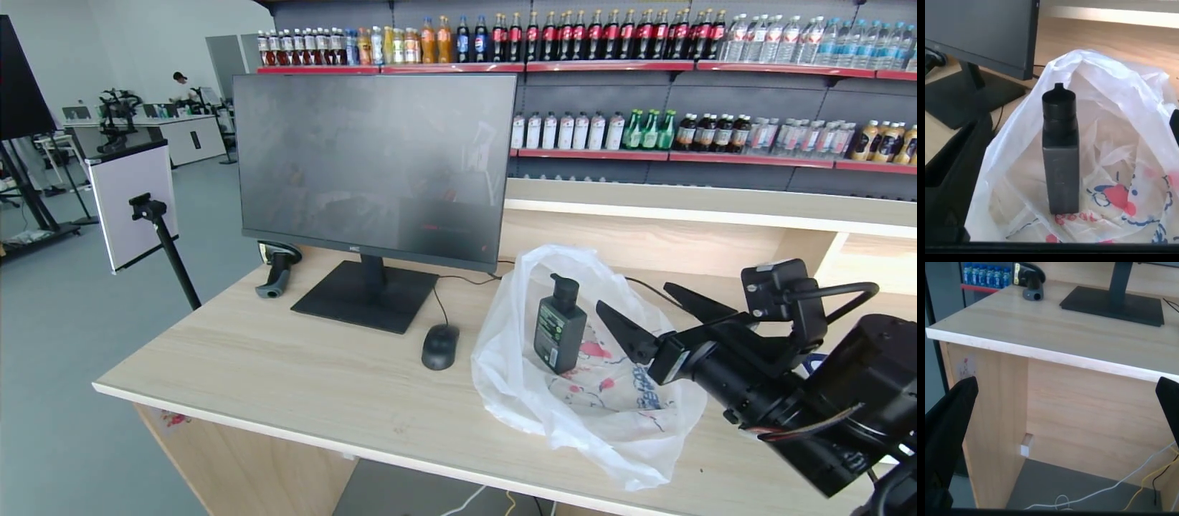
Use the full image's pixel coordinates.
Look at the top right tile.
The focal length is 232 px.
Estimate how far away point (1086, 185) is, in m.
0.289
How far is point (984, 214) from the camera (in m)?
0.224
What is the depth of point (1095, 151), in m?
0.329
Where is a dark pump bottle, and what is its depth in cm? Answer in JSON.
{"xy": [1060, 155], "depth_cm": 20.6}
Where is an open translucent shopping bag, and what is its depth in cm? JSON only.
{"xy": [1124, 106], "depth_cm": 28.4}
